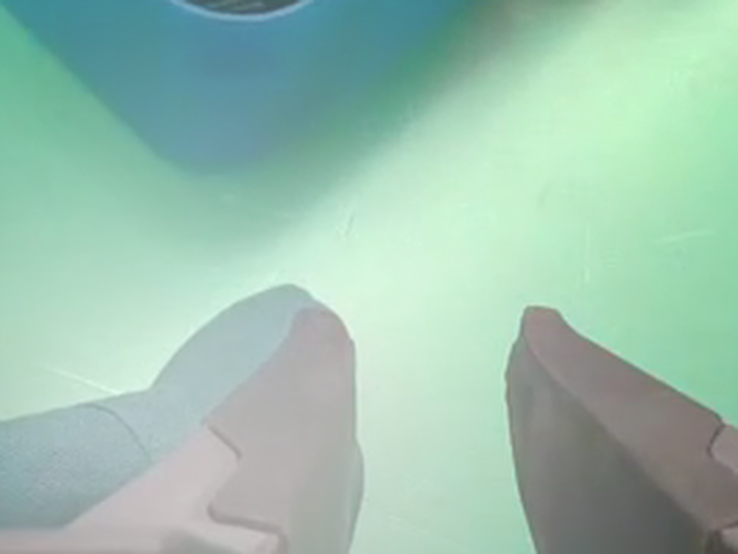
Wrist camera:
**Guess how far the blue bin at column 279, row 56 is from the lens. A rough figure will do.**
Around 17cm.

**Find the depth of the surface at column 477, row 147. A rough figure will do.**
Looks like 24cm.

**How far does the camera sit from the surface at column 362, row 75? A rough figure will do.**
Its depth is about 23cm.

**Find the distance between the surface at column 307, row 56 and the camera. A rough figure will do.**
About 19cm from the camera.

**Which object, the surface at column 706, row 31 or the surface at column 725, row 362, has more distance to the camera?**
The surface at column 706, row 31, it's more distant.

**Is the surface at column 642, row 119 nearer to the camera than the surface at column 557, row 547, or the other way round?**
The surface at column 557, row 547, I think.

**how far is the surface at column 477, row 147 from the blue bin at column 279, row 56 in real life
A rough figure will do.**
Around 8cm, point to point.

